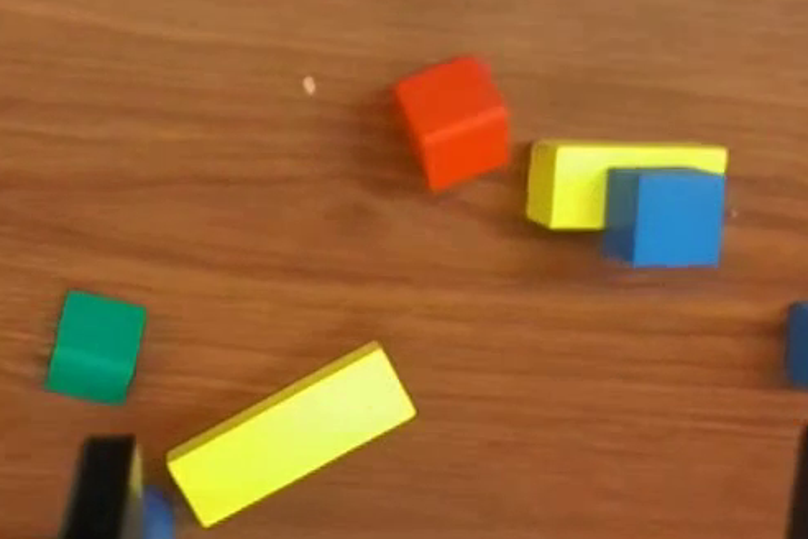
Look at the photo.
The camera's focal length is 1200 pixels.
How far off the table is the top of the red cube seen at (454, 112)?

Its top is 49 millimetres up.

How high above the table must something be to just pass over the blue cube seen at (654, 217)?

It reaches 63 millimetres.

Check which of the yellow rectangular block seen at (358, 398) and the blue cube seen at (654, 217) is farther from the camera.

It's the yellow rectangular block.

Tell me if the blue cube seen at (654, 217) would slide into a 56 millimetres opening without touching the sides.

yes

